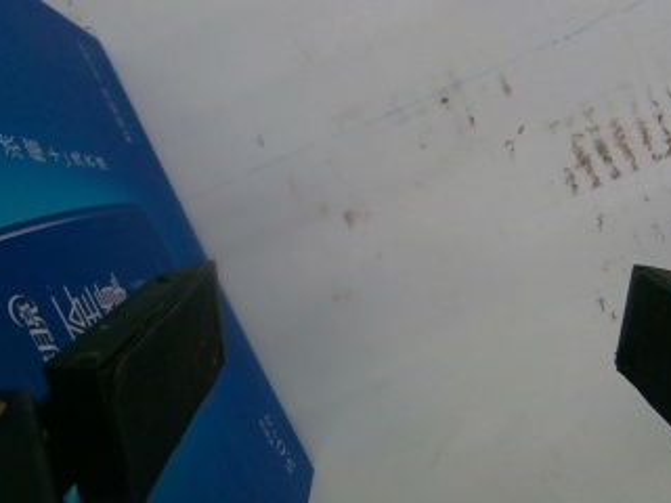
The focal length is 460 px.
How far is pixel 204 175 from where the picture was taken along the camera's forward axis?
23.9 cm

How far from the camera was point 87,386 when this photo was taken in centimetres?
6.0

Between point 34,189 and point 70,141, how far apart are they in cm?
3.7

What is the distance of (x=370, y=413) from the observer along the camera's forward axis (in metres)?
0.253

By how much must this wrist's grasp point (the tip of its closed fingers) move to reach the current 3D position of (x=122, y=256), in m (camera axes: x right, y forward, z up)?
(-0.093, 0.054, 0.006)

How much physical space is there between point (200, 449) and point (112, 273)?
0.219ft

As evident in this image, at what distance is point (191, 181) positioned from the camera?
24.0 centimetres

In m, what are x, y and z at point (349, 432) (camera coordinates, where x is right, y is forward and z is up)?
(0.008, 0.255, -0.102)

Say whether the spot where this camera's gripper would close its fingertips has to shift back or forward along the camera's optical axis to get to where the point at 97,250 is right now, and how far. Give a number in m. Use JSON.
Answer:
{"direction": "forward", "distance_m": 0.041}

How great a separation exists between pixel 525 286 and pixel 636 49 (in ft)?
0.448

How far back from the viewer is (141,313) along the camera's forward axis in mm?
76

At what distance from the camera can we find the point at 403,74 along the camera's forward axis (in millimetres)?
229

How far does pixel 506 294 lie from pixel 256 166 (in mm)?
150

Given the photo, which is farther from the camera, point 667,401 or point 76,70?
point 76,70

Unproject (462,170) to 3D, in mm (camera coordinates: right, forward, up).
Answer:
(67, 234, 42)

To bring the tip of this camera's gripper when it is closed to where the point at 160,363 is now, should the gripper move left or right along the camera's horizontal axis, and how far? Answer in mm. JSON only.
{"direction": "left", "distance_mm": 46}

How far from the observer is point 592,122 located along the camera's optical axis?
0.229m

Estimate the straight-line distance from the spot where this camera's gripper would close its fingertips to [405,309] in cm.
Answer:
13.6

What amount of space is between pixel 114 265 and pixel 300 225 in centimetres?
10.1

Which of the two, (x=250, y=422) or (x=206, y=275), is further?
(x=250, y=422)

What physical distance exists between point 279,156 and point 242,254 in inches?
2.16

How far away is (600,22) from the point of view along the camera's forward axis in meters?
0.222

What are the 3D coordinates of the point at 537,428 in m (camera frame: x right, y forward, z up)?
(0.118, 0.255, -0.103)

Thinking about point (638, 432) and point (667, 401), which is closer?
point (667, 401)

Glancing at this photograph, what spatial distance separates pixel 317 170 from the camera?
23.7 cm
